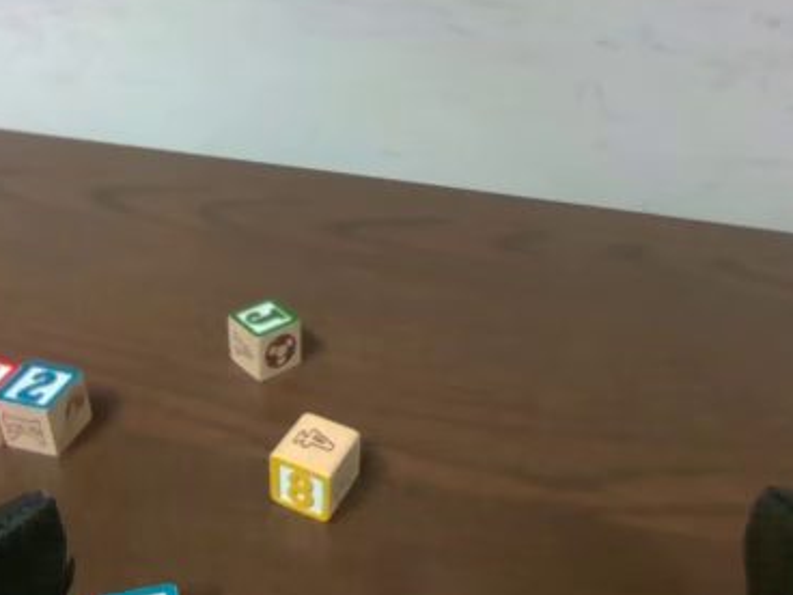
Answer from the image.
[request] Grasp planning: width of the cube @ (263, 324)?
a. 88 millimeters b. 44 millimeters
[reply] b
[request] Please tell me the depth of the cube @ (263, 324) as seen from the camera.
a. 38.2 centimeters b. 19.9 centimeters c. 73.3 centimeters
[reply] a
